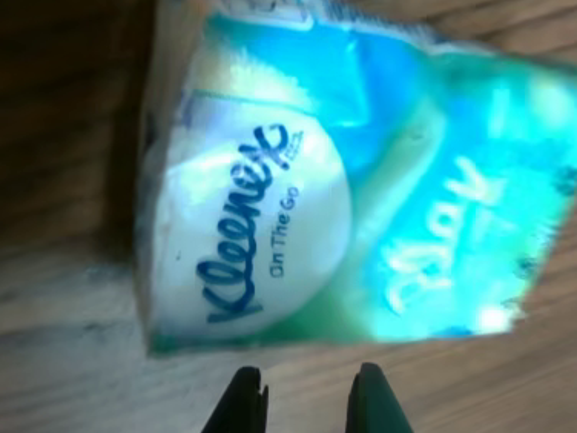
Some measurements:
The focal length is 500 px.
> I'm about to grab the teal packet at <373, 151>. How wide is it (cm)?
~5.0cm
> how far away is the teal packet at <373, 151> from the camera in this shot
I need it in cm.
~7.2cm
